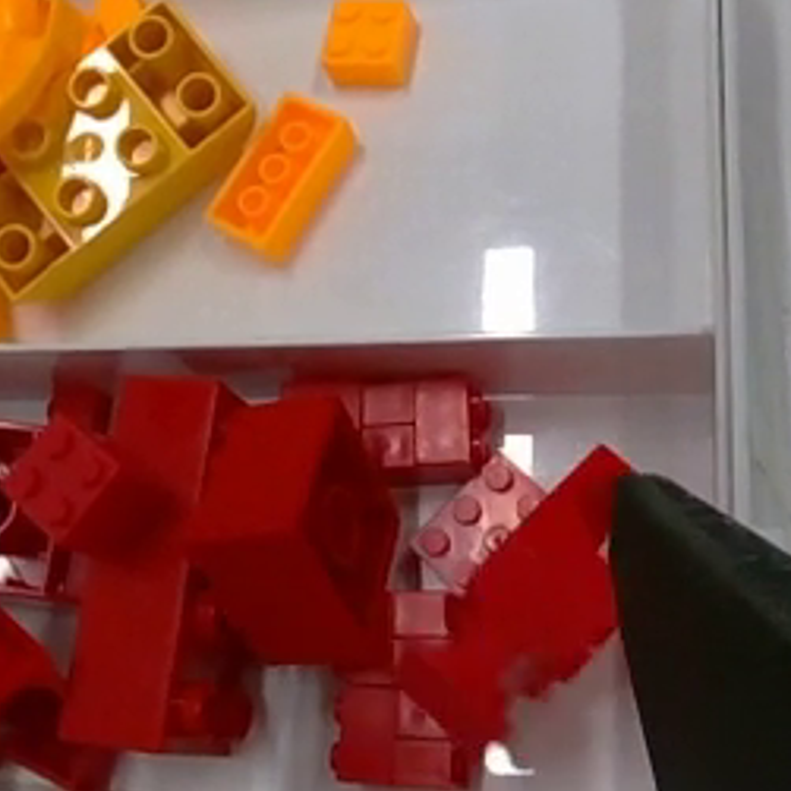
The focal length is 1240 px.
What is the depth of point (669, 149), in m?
0.24
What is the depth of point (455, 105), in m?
0.26
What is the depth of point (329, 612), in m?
0.20
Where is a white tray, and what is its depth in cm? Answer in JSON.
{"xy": [521, 237], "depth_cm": 24.2}
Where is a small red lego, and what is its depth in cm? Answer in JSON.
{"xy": [297, 521], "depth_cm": 18.4}
